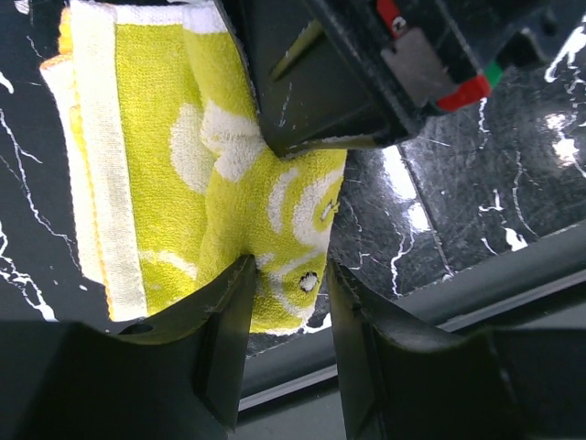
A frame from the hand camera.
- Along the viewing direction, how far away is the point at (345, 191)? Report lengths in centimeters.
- ~16.6 centimeters.
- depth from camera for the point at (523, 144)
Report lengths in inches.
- ~6.1 inches.
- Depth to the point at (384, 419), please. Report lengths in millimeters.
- ~66 millimeters.
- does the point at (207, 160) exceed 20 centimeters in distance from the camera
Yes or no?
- No.
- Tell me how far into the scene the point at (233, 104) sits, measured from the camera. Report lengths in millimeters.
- ~118 millimeters.
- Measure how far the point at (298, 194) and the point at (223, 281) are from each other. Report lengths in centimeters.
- ~4.1 centimeters.
